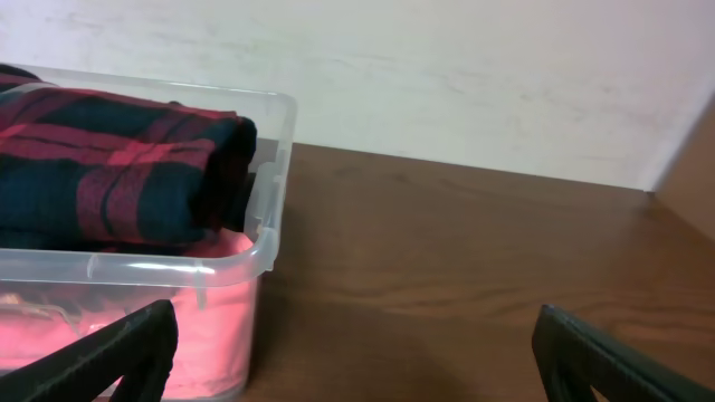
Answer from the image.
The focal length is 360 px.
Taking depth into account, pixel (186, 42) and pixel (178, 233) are 47.6 cm apart.
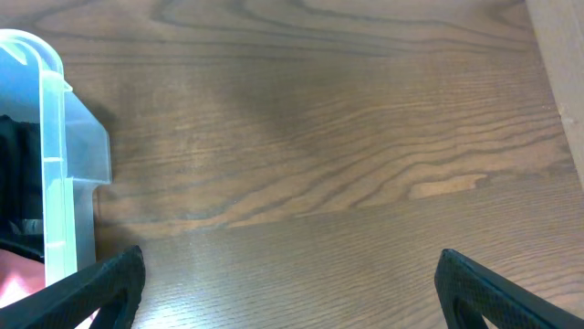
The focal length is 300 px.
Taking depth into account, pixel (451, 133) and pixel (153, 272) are 40.0 cm apart.
